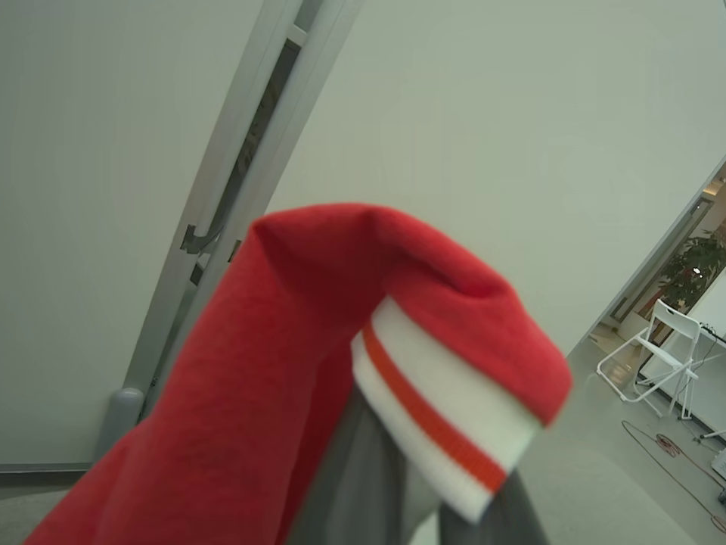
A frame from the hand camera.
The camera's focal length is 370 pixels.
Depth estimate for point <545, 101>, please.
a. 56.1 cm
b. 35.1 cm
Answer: a
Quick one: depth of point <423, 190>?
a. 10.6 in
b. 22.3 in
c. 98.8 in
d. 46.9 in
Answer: b
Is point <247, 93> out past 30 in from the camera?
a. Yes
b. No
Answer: b
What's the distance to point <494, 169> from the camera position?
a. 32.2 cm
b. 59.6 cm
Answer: b
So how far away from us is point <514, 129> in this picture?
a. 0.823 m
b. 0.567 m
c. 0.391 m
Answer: b
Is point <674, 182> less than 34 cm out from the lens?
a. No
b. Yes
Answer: a
